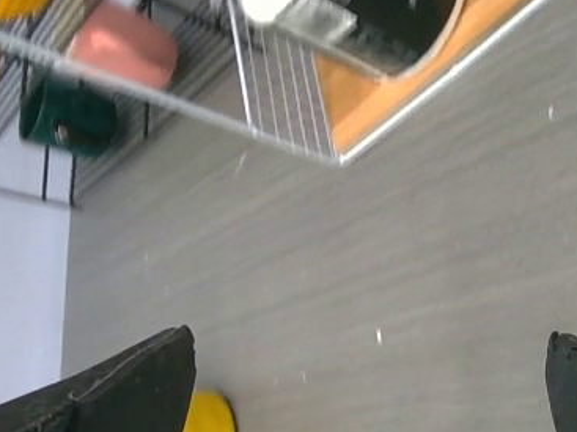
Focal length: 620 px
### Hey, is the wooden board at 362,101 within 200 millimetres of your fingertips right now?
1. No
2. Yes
1

